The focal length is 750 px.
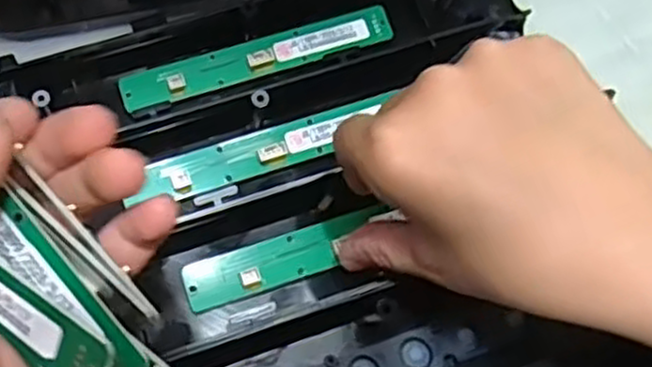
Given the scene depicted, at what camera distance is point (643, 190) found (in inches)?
8.80

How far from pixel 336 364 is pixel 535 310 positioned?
0.311 ft

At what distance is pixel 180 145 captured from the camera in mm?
330

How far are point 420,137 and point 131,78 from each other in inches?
7.00

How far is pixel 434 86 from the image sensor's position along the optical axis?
23.6 centimetres

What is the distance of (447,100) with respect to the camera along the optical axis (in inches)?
9.15

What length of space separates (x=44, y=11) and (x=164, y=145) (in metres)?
0.117

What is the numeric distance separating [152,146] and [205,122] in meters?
0.027

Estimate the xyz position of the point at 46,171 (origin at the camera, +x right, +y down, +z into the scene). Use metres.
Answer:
(-0.081, -0.003, 0.207)

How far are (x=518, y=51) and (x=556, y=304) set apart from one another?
0.257ft

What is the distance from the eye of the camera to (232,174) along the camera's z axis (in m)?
0.333

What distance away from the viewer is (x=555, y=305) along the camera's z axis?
0.767 ft

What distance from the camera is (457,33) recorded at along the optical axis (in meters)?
0.362

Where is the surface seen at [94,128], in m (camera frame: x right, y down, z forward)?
(-0.064, -0.015, 0.200)

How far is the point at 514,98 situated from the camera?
232 millimetres

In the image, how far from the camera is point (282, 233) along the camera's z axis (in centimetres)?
33.1

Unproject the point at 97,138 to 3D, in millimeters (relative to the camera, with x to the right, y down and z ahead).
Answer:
(-63, -12, 200)

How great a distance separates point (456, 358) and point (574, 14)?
0.638ft
